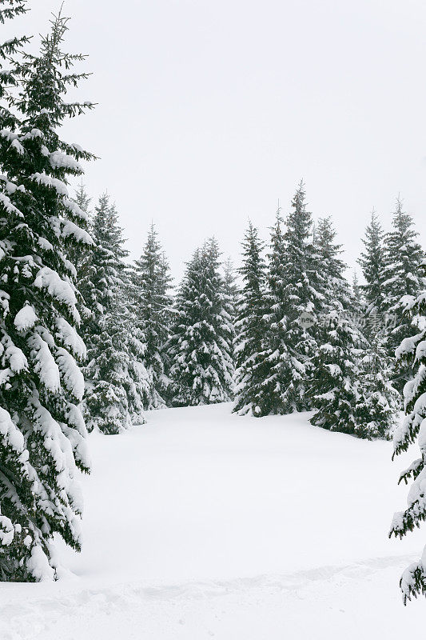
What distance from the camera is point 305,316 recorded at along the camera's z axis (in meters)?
25.0

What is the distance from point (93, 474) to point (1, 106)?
10445 millimetres

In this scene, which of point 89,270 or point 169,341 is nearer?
point 89,270

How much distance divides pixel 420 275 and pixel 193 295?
16685 millimetres

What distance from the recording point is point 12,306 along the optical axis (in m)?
7.24

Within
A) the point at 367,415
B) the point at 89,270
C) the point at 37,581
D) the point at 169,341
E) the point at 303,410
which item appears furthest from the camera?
the point at 169,341

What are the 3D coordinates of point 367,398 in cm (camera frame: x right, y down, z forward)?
(691, 349, 1866)

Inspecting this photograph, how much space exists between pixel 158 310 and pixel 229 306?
20.0 feet

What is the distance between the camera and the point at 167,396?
35.8m

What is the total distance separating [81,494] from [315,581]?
4.35 metres

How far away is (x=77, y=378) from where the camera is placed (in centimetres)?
739

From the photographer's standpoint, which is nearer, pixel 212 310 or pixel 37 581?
pixel 37 581

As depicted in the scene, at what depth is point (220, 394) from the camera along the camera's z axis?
3269 cm

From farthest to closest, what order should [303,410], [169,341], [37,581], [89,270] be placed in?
[169,341], [303,410], [89,270], [37,581]

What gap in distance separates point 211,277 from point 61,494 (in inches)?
1107

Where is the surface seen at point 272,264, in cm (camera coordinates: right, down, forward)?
(364, -342, 2566)

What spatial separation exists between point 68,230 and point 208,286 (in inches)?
1033

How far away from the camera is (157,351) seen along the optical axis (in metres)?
32.0

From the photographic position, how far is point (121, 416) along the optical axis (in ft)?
67.8

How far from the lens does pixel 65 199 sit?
26.1 feet

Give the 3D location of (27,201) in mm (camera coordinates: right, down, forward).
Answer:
(-3303, -2114, 7418)

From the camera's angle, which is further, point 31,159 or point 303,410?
point 303,410

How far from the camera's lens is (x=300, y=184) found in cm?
2744
